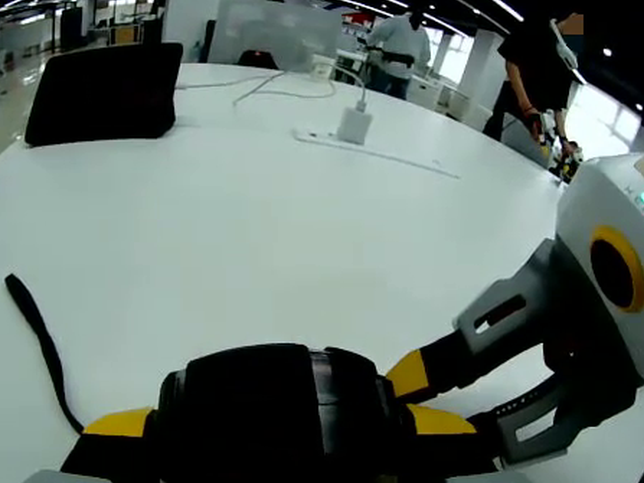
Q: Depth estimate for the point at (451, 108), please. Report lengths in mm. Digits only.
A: 4971
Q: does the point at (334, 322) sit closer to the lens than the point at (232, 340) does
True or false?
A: false
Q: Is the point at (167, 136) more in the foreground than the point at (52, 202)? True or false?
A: false
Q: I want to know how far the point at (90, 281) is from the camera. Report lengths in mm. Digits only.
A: 167
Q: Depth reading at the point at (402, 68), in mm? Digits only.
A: 2584
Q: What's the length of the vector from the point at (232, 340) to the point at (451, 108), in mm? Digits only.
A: 5996
